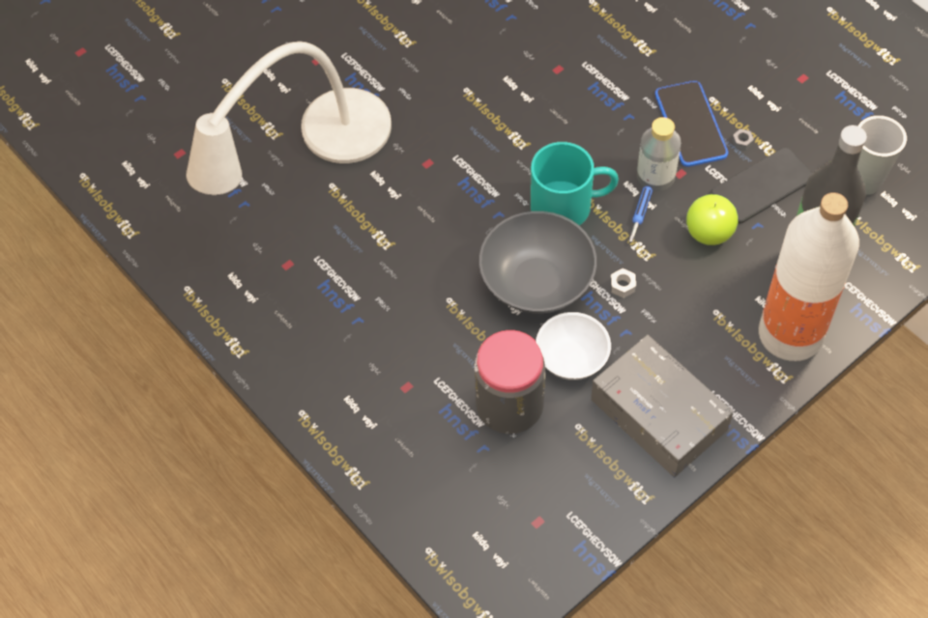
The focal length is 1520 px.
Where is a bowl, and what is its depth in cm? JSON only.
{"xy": [573, 346], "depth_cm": 205.1}
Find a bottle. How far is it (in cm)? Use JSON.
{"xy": [808, 280], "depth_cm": 186.2}
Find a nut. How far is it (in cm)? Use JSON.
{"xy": [623, 276], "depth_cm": 209.8}
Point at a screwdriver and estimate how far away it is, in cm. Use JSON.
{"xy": [641, 210], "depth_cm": 214.7}
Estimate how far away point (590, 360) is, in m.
2.040
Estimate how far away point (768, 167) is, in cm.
218.5
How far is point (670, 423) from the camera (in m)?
1.933
